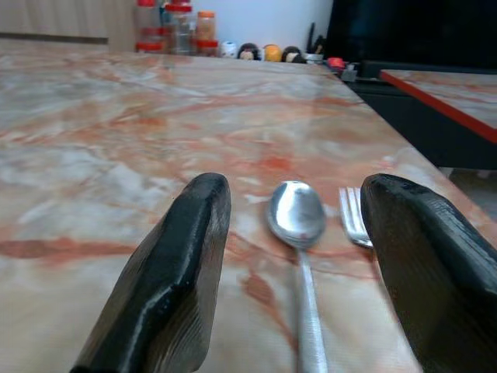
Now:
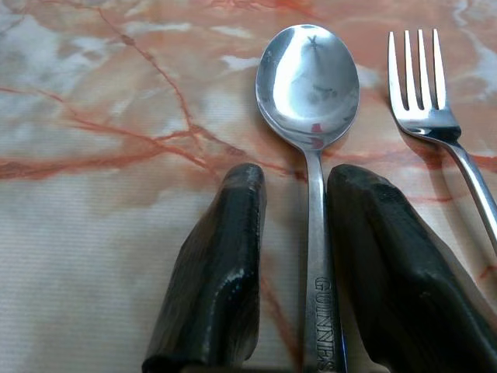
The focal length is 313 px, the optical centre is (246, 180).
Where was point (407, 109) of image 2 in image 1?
[354, 229]
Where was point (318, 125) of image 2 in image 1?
[303, 234]
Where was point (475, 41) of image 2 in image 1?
hidden
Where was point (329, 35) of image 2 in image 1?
[308, 187]
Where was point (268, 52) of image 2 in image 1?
[274, 194]
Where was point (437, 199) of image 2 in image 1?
[372, 278]
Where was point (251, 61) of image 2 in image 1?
[262, 198]
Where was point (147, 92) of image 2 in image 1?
hidden
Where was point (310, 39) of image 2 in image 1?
[297, 189]
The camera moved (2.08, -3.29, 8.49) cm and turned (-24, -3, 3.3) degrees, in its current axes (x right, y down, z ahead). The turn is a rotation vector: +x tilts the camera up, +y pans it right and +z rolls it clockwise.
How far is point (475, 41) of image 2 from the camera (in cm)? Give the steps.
Match in image 1: hidden, so can't triangulate
Estimated depth: about 15.1 cm
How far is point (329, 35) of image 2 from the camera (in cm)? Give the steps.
Match in image 1: (308, 187)
Lens distortion: small
With the camera's turn undone = (308, 187) rotated by (24, 3, -3.3) degrees = (328, 44)
Disparity in y = 44 - 35 = 9 px, too small to triangulate
Estimated depth: about 14.7 cm
